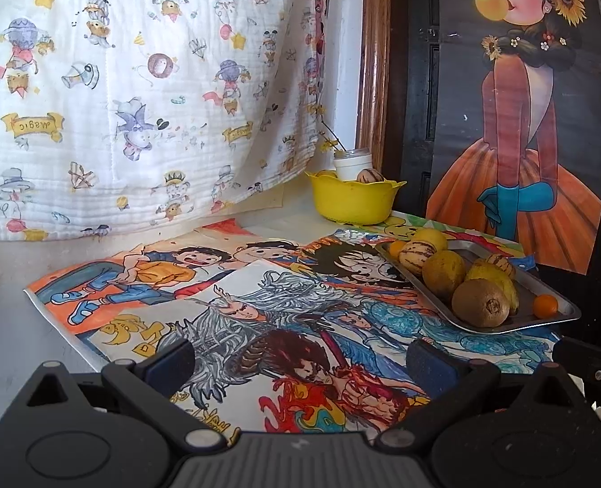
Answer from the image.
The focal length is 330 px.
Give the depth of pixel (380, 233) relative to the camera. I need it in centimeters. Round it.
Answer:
Close to 68cm.
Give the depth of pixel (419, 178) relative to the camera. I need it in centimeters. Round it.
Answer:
Close to 100cm.
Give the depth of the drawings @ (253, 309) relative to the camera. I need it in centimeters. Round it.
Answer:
Close to 31cm.
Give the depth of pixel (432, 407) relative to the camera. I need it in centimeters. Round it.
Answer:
Close to 7cm.
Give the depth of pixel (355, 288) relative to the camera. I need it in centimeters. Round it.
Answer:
Close to 38cm.
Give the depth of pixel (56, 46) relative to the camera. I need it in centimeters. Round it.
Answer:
Close to 23cm.
